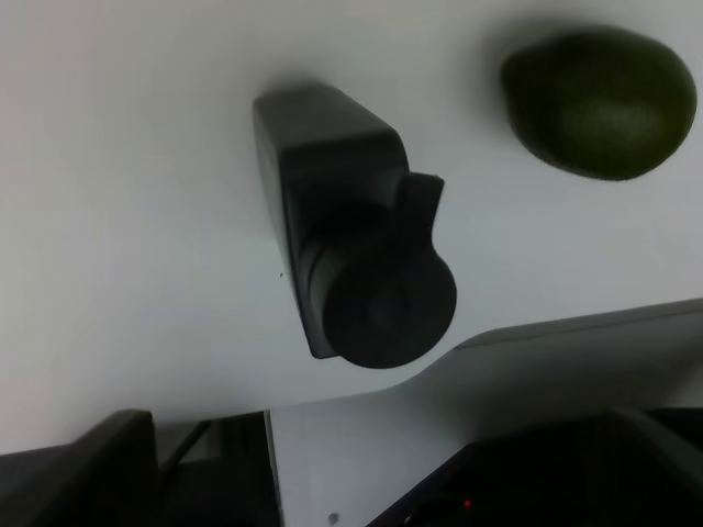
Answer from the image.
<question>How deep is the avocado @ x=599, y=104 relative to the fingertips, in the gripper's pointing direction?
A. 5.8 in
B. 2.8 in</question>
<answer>A.</answer>
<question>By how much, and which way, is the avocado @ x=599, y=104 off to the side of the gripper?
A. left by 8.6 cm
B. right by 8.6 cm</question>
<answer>B.</answer>
